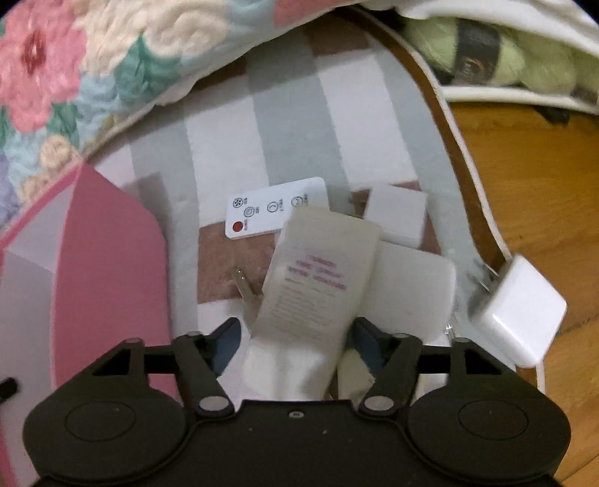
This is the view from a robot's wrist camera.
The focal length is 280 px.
* **depth to pixel (213, 118):** 9 in
* **line length pixel (504, 81) to the pink box at (109, 262):** 14 in
* **d(pixel (314, 302), the white cube at (397, 217)):** 3 in
* **red button pixel:** (237, 226)
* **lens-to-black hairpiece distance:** not in frame
